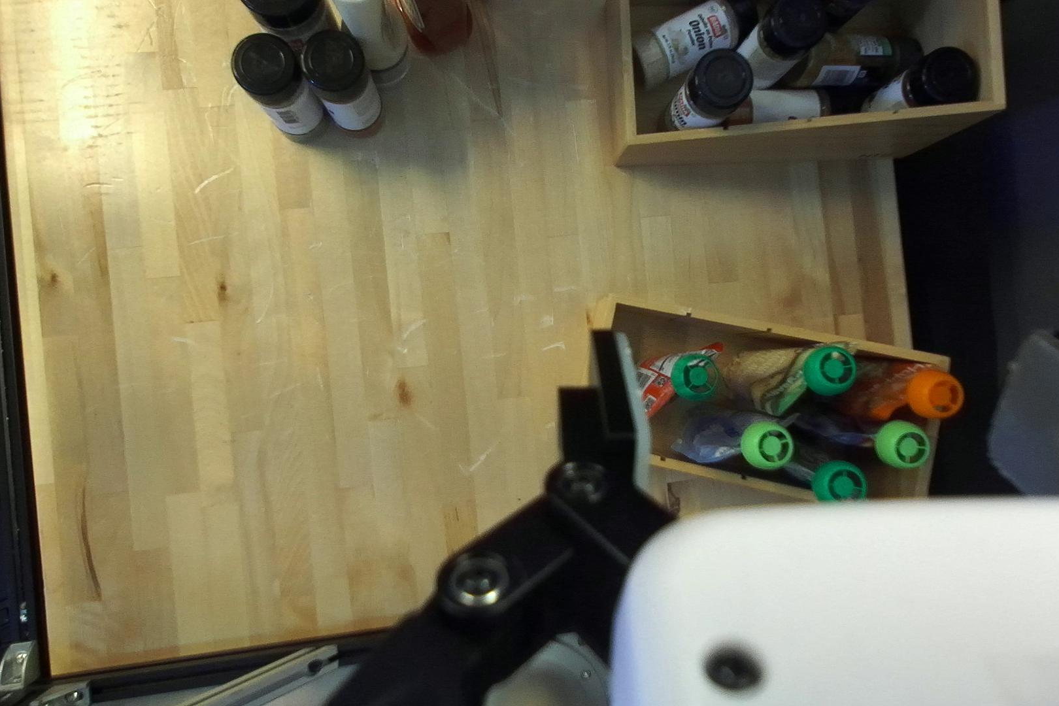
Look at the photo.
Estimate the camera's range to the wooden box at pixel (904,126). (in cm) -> About 53.0cm from the camera.
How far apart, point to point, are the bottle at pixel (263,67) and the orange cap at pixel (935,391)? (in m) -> Roughly 0.505m.
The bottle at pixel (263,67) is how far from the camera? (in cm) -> Close to 47.8cm.
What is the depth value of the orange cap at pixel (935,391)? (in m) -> Roughly 0.450m from the viewpoint.
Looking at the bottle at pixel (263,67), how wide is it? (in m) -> Maybe 0.038m.
